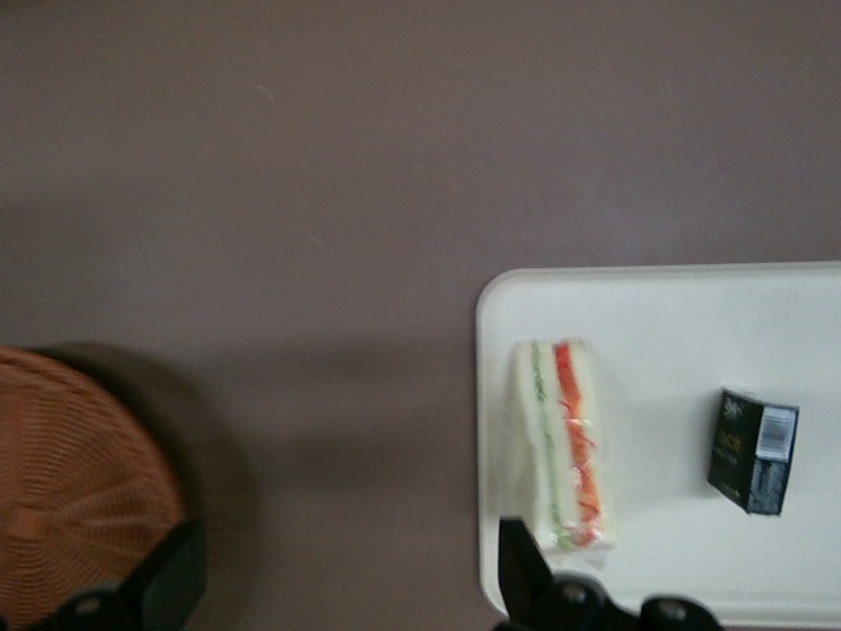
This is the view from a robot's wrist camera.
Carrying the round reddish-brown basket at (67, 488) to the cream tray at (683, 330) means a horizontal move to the right in the frame.
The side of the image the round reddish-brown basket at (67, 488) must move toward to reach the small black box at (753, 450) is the right.
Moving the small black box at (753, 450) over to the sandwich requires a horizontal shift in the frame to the left.
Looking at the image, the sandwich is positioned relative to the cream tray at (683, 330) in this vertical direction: down.
